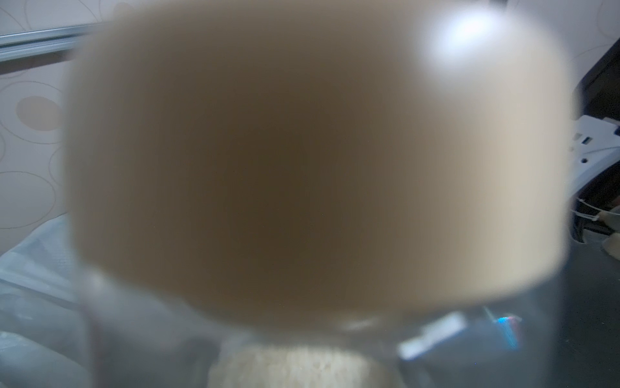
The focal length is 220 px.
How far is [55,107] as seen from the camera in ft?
1.399

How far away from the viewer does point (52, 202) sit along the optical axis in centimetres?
45.9

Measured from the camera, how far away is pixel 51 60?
40.4 centimetres

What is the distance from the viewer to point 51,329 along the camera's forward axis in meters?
0.216
